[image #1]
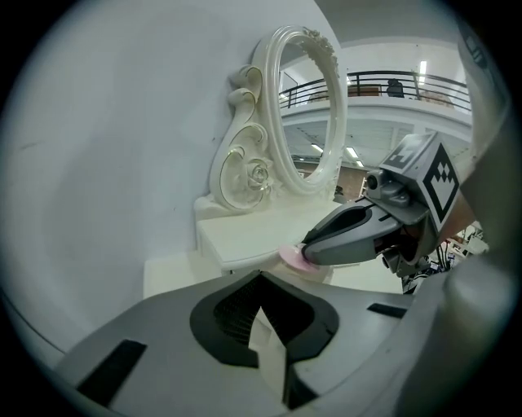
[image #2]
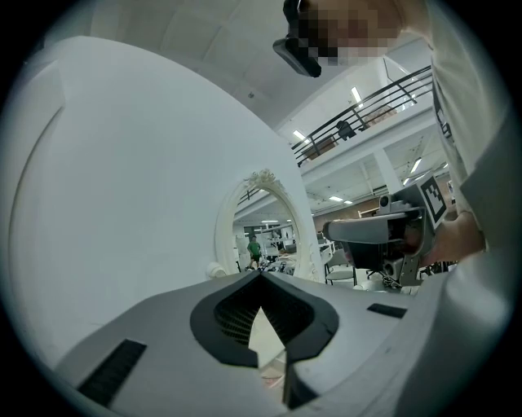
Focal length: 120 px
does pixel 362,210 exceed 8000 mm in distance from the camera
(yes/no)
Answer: No
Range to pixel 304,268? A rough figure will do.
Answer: Depth: 674 mm.
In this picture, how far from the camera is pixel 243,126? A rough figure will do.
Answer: Approximately 748 mm.
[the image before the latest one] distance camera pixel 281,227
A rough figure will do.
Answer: About 265 mm.
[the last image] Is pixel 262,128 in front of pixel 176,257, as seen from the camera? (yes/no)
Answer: No
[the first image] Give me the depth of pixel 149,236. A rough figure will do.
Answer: About 195 mm from the camera.
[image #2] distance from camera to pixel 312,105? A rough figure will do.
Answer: It's 2980 mm away.
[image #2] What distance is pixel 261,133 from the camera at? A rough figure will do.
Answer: Approximately 863 mm.
